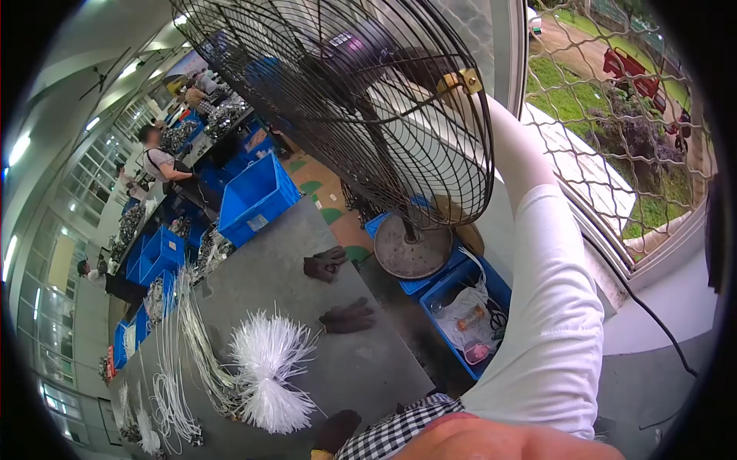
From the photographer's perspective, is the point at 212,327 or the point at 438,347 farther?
the point at 438,347

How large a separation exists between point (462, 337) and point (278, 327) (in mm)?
1000

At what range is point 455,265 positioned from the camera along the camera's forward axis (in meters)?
1.166

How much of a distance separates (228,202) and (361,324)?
3.190ft

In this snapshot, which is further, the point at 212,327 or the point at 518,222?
the point at 212,327

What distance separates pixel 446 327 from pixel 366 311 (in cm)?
71.2

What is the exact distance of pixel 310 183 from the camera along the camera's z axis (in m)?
2.191

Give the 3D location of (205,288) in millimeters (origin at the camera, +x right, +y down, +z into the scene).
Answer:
(-825, 292, 991)

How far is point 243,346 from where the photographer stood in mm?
663

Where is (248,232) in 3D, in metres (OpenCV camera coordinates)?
(-0.594, -0.001, 1.098)

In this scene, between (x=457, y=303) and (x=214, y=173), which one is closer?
(x=457, y=303)

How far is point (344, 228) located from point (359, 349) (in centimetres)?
123.5

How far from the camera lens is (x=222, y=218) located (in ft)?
3.550

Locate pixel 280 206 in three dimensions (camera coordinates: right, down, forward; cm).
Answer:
(-40.5, -12.5, 108.0)

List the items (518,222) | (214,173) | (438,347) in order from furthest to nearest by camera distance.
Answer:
(214,173) > (438,347) > (518,222)

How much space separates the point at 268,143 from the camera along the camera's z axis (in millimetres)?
2441

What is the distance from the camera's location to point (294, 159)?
2530mm

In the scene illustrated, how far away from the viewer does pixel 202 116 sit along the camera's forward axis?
104.58 inches

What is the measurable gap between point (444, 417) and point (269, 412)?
582 mm

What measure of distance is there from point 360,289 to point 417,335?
0.713m

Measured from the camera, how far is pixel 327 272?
84.1cm

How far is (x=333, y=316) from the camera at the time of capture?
75.5cm

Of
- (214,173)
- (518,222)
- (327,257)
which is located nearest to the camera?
(518,222)
